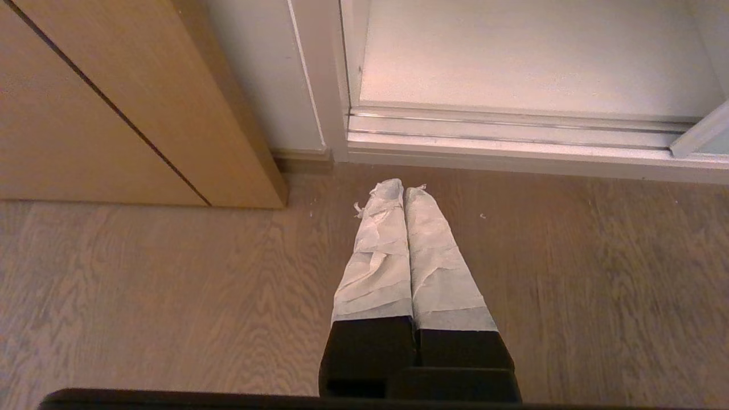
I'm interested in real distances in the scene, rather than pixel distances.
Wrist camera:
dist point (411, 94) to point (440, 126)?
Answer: About 9.9 cm.
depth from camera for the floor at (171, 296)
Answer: About 71.7 cm.
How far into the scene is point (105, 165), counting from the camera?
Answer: About 61.5 cm.
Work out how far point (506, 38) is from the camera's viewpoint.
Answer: About 86.7 cm.
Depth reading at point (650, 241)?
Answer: About 73.7 cm.
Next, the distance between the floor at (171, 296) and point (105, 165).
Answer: About 27.1 cm.
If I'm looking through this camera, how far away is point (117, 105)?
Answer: About 46.6 cm.
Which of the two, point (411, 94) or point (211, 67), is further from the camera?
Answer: Point (411, 94).
